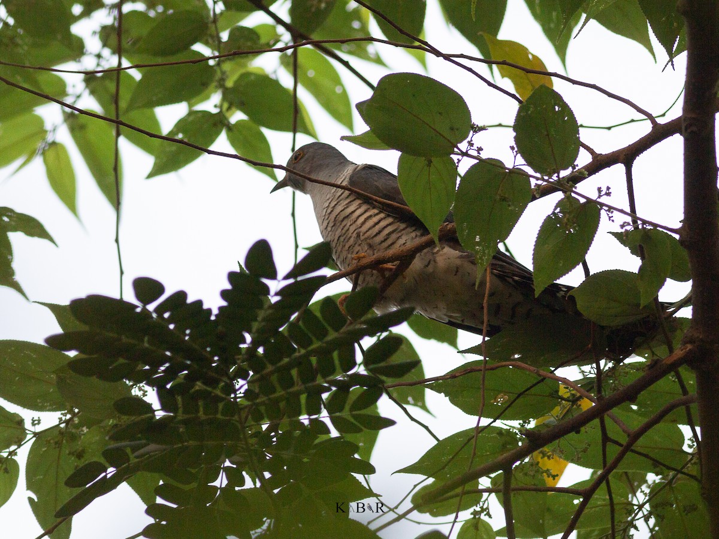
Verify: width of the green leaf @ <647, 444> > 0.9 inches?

Yes.

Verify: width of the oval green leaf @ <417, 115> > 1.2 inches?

Yes.

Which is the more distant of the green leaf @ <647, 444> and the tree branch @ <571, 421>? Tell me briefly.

I'd go with the green leaf.

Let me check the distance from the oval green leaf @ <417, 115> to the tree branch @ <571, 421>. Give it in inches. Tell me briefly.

My estimate is 8.8 inches.

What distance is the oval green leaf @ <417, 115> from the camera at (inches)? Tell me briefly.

Maybe 25.9 inches.

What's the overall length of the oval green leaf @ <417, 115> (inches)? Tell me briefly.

About 2.9 inches, I think.

